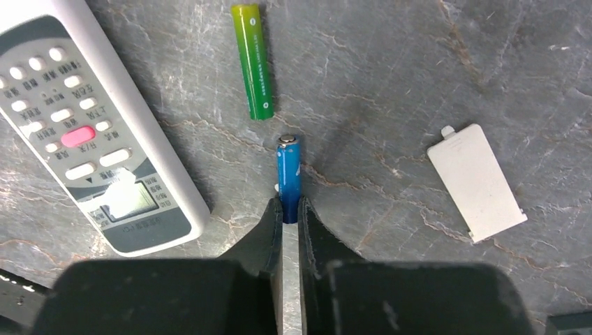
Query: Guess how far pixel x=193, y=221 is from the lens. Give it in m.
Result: 0.142
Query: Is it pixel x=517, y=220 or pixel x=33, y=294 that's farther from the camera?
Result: pixel x=33, y=294
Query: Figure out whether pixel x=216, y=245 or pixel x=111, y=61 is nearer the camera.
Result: pixel x=111, y=61
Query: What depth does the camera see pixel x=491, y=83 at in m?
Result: 0.122
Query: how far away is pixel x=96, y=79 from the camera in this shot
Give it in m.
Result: 0.113
